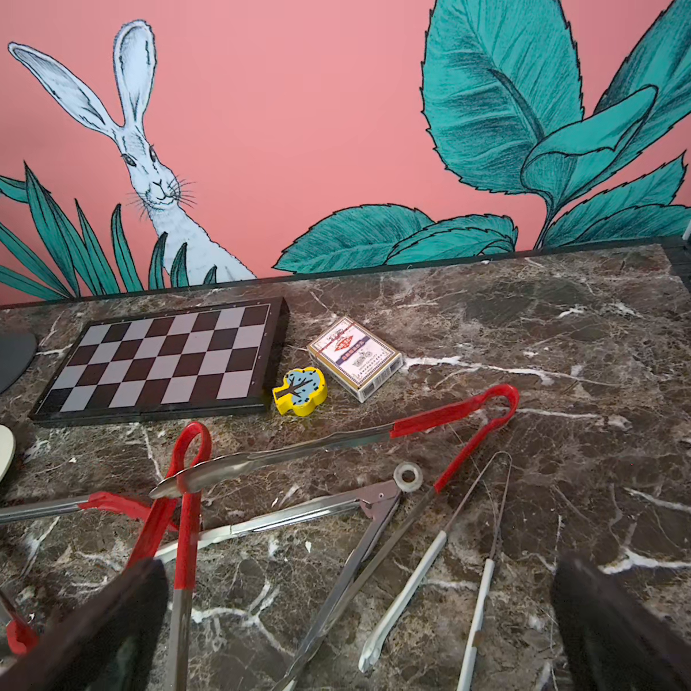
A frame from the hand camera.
distance gripper fingertips→the checkered board seen at <183, 363>?
1: 39 cm
2: 20 cm
1: 39 cm
